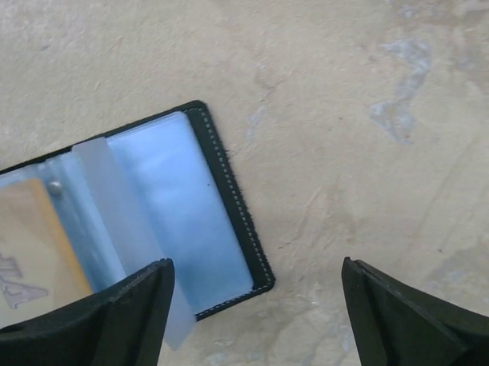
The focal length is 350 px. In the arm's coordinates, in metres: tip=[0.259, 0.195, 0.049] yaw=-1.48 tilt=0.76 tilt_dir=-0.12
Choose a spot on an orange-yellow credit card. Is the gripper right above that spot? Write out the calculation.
Orange-yellow credit card: pixel (1, 269)
Going straight down, the gripper lands at: (247, 243)
Error right in the image ≈ -0.109 m
Error up in the image ≈ -0.004 m
Image right, in the arm's axes = (cos(yaw), sin(yaw)) = (cos(-1.48), sin(-1.48)) = (0.091, -0.996)
Image up, in the arm's axes = (-sin(yaw), cos(yaw)) = (0.996, 0.091)
Move = error right × image right + error up × image up = -0.109 × (0.091, -0.996) + (-0.004) × (0.996, 0.091) = (-0.014, 0.108) m
Target = tip + move = (0.259, 0.195) + (-0.014, 0.108) = (0.245, 0.303) m
Distance to move = √((-0.014)² + 0.108²) = 0.109 m
Lined up (within 0.02 m)? 0.109 ≥ 0.02, so no
